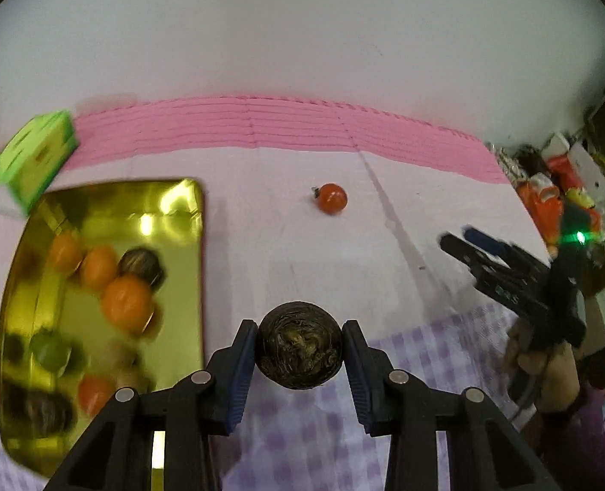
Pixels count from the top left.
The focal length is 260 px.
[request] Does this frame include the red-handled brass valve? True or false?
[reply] False
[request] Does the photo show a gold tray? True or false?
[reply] True
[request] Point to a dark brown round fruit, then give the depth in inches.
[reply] column 300, row 348, 3.8 in
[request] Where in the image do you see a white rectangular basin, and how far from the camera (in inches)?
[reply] I'd need a view that shows the white rectangular basin, and this one doesn't.
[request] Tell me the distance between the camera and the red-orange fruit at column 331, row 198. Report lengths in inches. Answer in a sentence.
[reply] That's 10.7 in.
